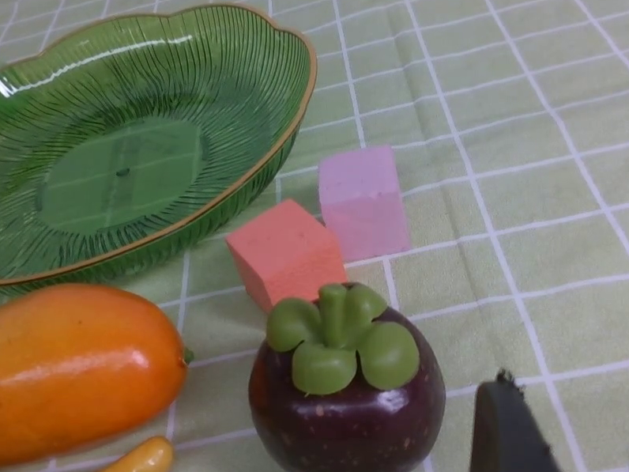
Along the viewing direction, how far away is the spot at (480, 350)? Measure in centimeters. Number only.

27.7

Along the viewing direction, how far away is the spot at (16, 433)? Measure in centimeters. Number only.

25.6

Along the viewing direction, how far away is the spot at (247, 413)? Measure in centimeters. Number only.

27.9

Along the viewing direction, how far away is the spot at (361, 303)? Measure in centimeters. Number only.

21.2

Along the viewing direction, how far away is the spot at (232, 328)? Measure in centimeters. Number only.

31.6

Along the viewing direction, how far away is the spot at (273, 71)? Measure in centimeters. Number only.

43.4

